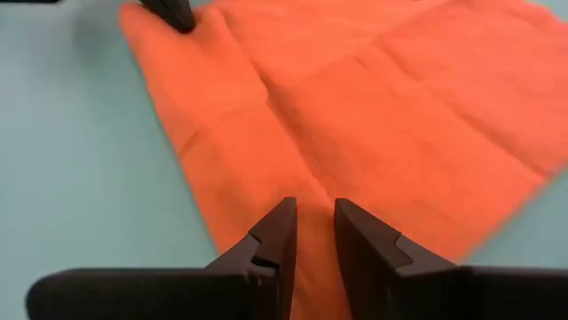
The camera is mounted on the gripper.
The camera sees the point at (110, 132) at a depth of 19.1 centimetres.
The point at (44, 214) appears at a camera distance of 16.6 centimetres.
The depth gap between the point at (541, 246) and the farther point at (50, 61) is 9.9 centimetres.
